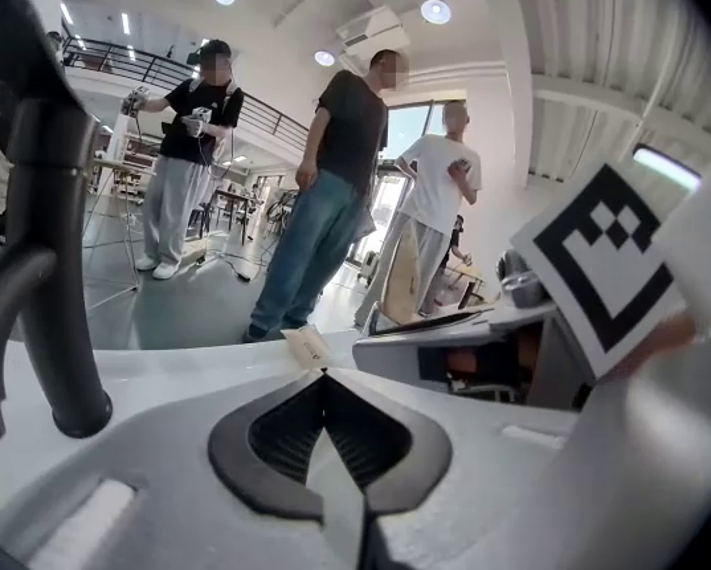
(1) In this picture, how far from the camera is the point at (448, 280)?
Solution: Roughly 116.3 in.
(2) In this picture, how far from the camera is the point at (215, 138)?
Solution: Roughly 32.3 in.
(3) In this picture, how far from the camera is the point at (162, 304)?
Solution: Roughly 30.8 in.
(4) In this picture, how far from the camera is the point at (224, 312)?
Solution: Roughly 40.3 in.
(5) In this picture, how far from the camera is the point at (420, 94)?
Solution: Roughly 132.6 in.
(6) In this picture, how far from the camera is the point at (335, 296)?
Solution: Roughly 84.2 in.
